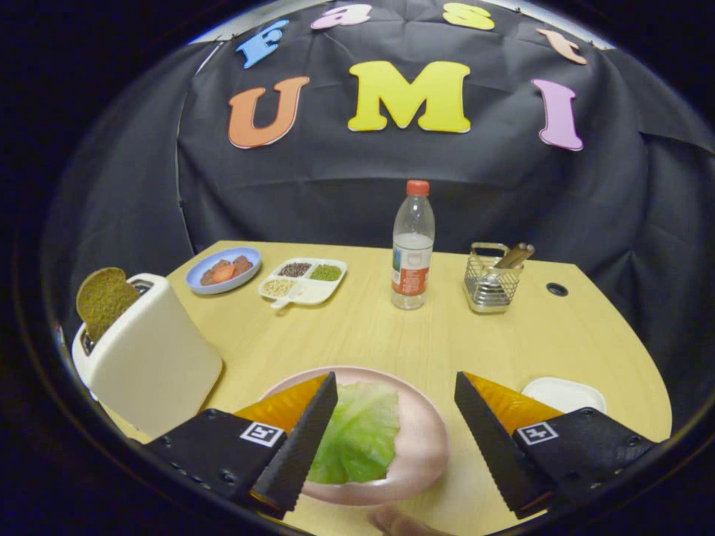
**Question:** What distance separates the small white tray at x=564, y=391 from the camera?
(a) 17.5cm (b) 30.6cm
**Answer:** a

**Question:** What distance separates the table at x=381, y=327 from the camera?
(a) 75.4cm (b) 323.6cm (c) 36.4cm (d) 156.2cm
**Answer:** c

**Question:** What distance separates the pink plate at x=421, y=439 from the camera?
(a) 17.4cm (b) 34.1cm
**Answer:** a

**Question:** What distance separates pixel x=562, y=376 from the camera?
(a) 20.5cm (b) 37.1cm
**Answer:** a

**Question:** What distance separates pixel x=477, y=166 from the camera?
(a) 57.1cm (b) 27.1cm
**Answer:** a

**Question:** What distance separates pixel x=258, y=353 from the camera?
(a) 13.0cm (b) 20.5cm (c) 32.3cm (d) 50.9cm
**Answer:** c

